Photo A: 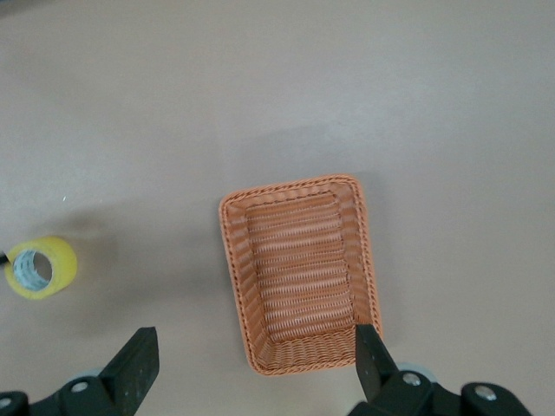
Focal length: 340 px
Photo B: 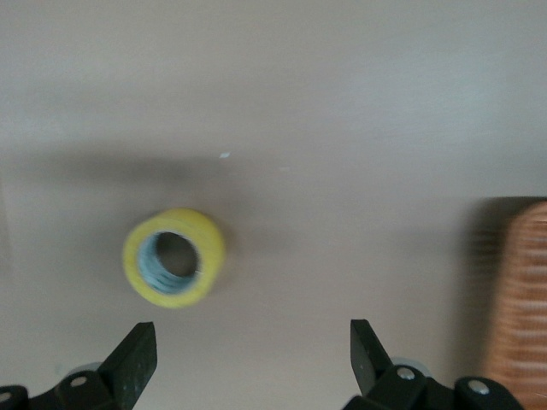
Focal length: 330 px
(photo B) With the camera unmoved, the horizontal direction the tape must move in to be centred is right.
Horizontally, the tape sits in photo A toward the left.
